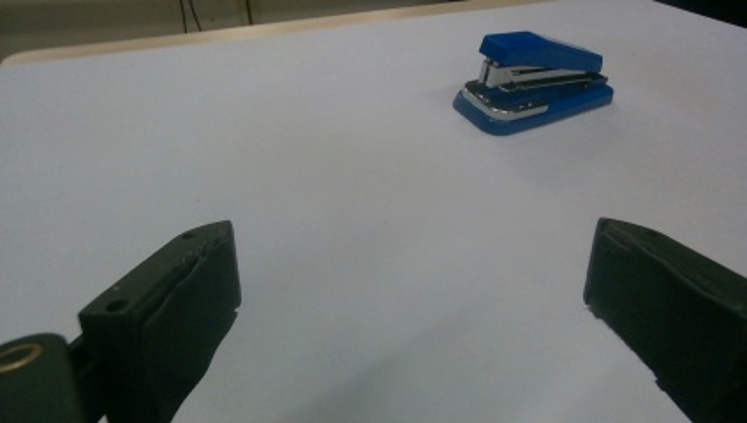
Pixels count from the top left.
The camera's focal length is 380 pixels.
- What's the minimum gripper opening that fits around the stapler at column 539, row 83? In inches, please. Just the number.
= 2.7
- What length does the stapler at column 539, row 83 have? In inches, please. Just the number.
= 4.6
